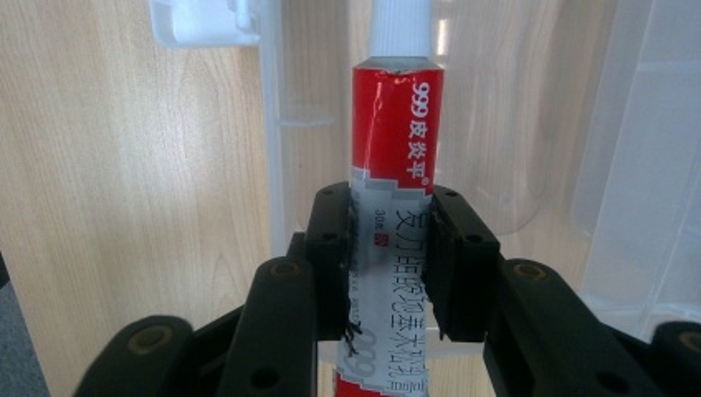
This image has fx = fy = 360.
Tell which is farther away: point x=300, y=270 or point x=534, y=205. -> point x=534, y=205
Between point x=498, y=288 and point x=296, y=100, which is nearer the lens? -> point x=498, y=288
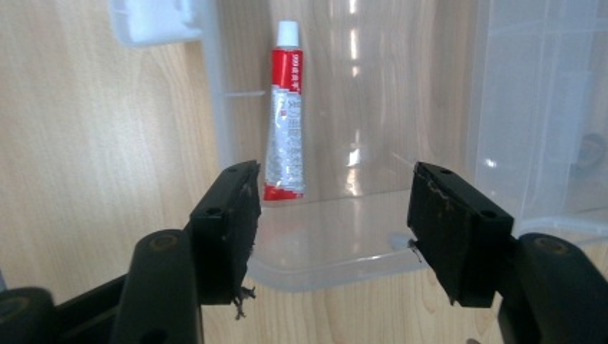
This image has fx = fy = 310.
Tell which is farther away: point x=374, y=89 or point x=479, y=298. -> point x=374, y=89
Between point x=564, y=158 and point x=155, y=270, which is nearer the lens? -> point x=155, y=270
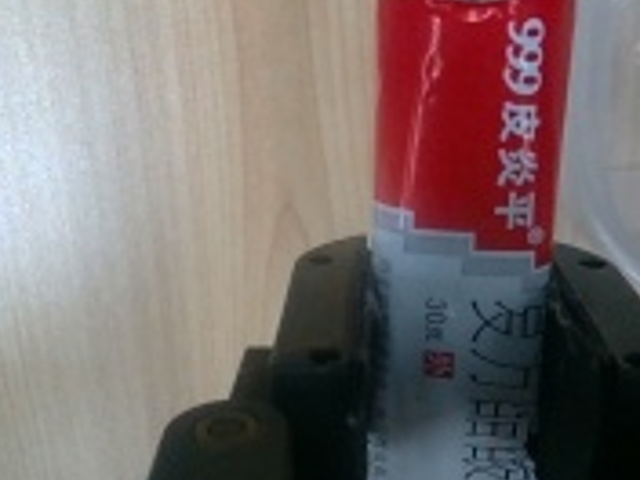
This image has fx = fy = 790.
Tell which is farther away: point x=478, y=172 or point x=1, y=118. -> point x=1, y=118
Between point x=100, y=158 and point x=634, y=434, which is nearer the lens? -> point x=634, y=434
